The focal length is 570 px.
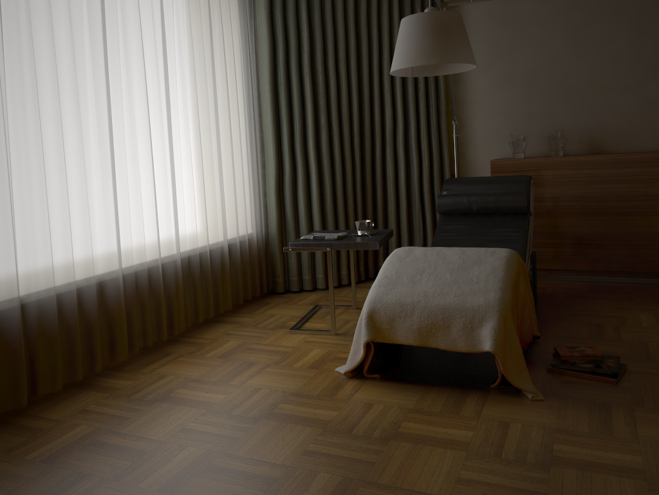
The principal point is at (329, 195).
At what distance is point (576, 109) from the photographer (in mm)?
4386

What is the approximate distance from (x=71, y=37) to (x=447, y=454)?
2.33 metres

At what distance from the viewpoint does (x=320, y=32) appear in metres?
4.15

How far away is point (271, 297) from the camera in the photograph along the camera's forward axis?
4117mm

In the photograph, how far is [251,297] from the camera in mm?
3922

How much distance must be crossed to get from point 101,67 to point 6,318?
1225mm

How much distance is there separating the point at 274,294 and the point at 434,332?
6.73ft

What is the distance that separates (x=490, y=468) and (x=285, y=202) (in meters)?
2.66

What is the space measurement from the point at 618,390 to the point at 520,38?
3.04m

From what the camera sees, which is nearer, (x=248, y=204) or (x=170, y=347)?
(x=170, y=347)

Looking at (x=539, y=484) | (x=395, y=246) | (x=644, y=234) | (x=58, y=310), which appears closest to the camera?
(x=539, y=484)

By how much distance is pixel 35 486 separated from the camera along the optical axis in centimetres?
181

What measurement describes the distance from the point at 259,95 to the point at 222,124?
0.51 metres

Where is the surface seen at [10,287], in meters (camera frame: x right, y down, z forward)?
(-1.29, 0.37, 2.29)

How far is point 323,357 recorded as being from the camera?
2830mm

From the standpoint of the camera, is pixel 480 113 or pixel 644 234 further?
pixel 480 113

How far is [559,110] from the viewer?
444cm

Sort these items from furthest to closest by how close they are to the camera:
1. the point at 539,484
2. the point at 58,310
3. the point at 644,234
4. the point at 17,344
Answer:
the point at 644,234 > the point at 58,310 > the point at 17,344 > the point at 539,484

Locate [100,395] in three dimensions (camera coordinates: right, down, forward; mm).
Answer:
(-1011, 879, 2511)

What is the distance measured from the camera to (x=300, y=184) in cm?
415

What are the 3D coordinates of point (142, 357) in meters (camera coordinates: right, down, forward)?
(-0.98, 0.84, 2.98)

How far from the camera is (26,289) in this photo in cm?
241

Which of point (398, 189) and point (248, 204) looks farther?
point (398, 189)
